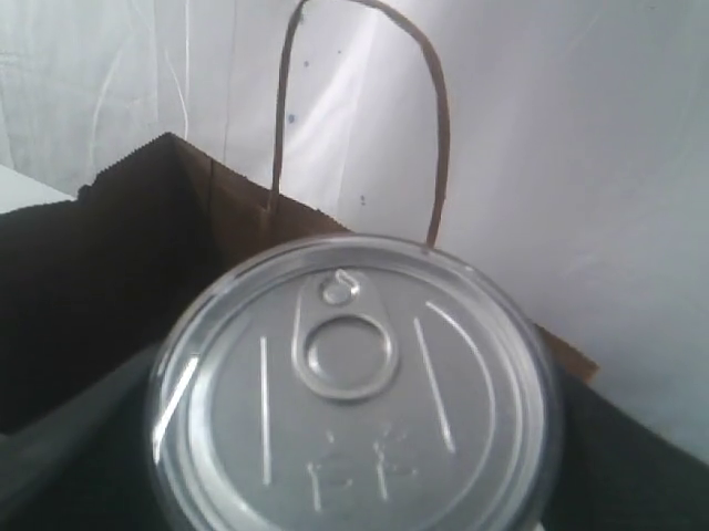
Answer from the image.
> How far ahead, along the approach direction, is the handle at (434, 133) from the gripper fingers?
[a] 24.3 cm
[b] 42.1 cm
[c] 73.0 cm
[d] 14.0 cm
b
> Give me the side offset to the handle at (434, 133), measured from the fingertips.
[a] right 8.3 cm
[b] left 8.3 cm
a
